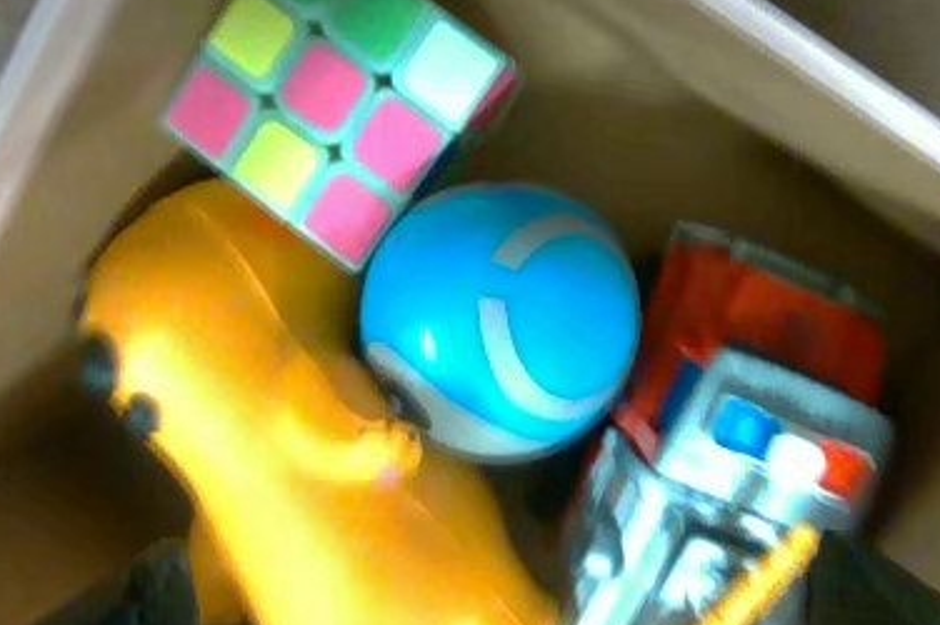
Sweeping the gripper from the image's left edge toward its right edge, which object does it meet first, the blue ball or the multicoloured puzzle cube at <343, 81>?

The multicoloured puzzle cube

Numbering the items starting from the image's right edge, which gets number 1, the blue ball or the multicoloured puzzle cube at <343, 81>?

The blue ball

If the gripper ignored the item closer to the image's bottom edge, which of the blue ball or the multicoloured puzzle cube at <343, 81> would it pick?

The multicoloured puzzle cube

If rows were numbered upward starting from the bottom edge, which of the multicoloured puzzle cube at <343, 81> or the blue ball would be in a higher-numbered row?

The multicoloured puzzle cube

